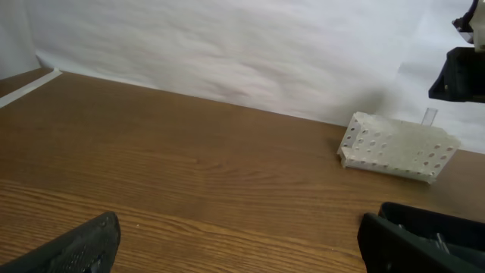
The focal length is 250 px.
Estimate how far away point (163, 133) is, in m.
0.47
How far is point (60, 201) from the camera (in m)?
0.30
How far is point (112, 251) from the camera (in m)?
0.09
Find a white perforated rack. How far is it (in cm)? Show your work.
Location: (405, 149)
Endpoints: (343, 138), (449, 158)
Apparent size = √((449 − 343)² + (158 − 138)²) = 108 px
Actual size ≈ 19.3 cm
Distance from the camera = focal length × actual size ÷ apparent size = 250 × 19.3 ÷ 108 = 44.7 cm
